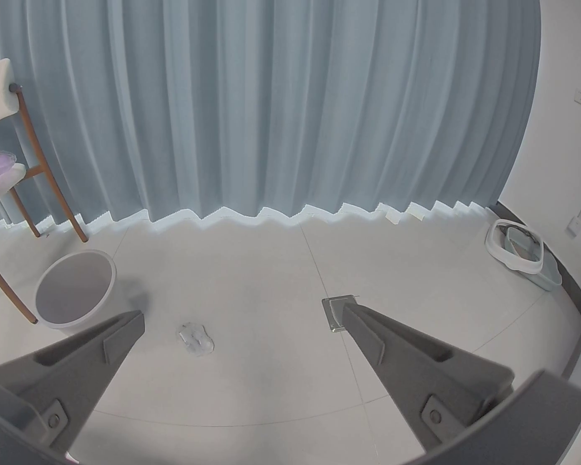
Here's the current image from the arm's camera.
Q1. Is the surface at 347,63 nearer the camera than the surface at 349,382 is?
(A) Yes
(B) No
A1. B

Q2. Not the pixel distance, the real one: how far is the surface at 347,63 from the surface at 421,168?
(A) 14.6 cm
(B) 29.1 cm
(C) 7.3 cm
(D) 58.3 cm
A2. D

Q3. Say which is more distant from the camera: the surface at 142,46 or the surface at 421,168.
(A) the surface at 142,46
(B) the surface at 421,168
A3. B

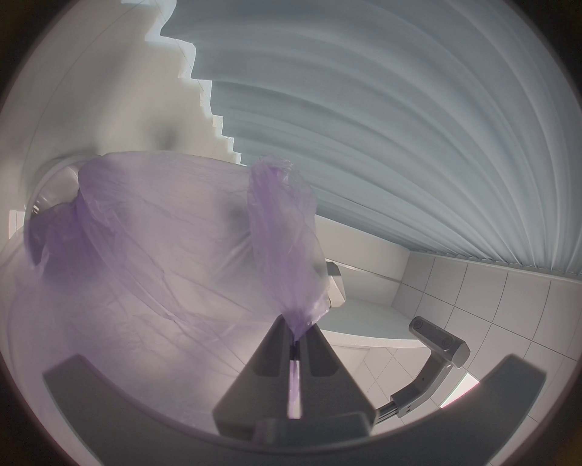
Q4. Is the surface at 411,209 nearer the camera than the surface at 388,174 is?
(A) No
(B) Yes
A4. A

Q5. Not the pixel distance, the real one: how far is the surface at 298,115 from the surface at 363,297?
(A) 604.0 cm
(B) 277.2 cm
(C) 409.2 cm
(D) 187.8 cm
A5. B

Q6. Say which is more distant from the camera: the surface at 363,297 or the surface at 409,246.
(A) the surface at 363,297
(B) the surface at 409,246
A6. A

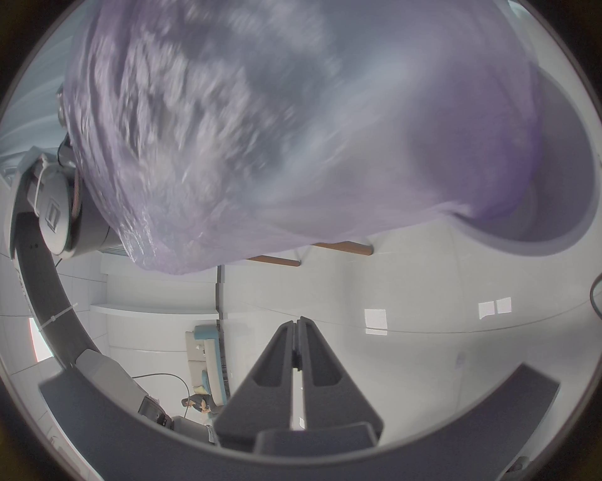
Q7. Is the surface at 326,325 nearer the camera than the surface at 372,358 is?
(A) No
(B) Yes
A7. A

Q8. Not the pixel distance, the real one: how far is the surface at 438,294 from the surface at 405,374?
(A) 12.4 cm
(B) 6.9 cm
(C) 22.1 cm
(D) 3.9 cm
A8. C

Q9. Say which is more distant from the camera: the surface at 405,374 or the surface at 372,376.
(A) the surface at 372,376
(B) the surface at 405,374
A9. A

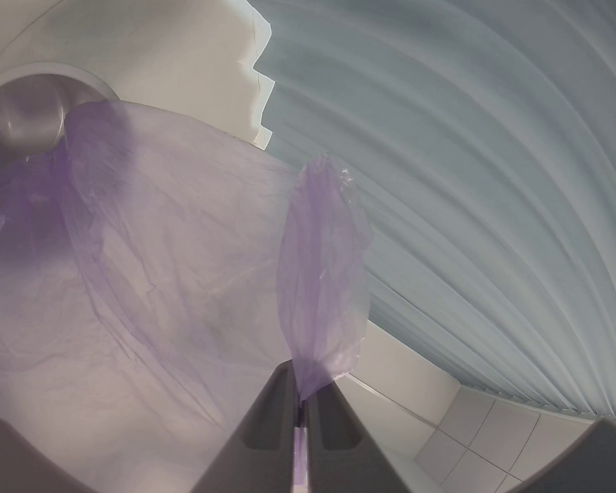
Q10. Is the surface at 387,395 nearer the camera than the surface at 417,118 is?
(A) Yes
(B) No
A10. B

Q11. Not the pixel distance, the real one: how far is the surface at 463,415 from the surface at 387,395?
(A) 92.3 cm
(B) 61.3 cm
A11. A

Q12. Say which is more distant from the camera: the surface at 443,301 or the surface at 463,415.
(A) the surface at 443,301
(B) the surface at 463,415
A12. B

